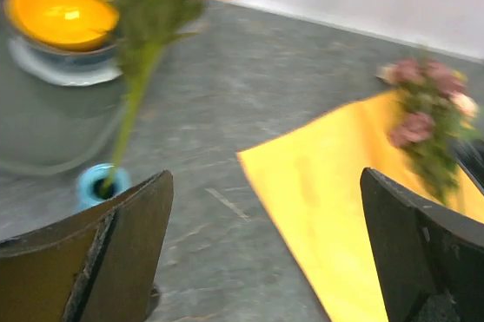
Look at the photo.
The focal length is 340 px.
**Between saying the dark tray at pixel (48, 128) is on the photo's right and saying it is on the photo's left, which is the mistake, the first or the second?**
the first

**In which direction, right or left, would the dark tray at pixel (48, 128) travel across the frame if it were brought toward the middle?**
right

